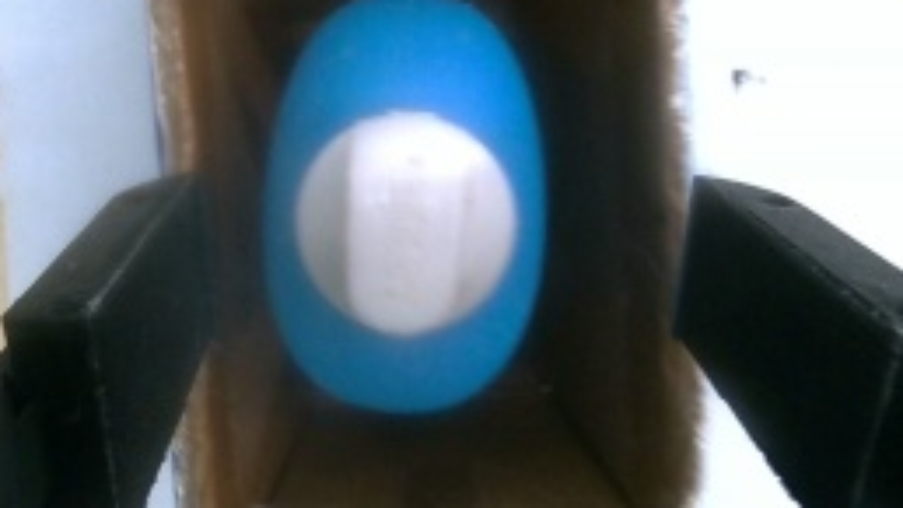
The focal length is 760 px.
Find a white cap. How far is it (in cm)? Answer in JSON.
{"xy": [407, 222], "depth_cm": 10.3}
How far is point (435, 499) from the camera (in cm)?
17.9
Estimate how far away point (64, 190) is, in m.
0.314
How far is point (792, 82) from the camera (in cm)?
30.0
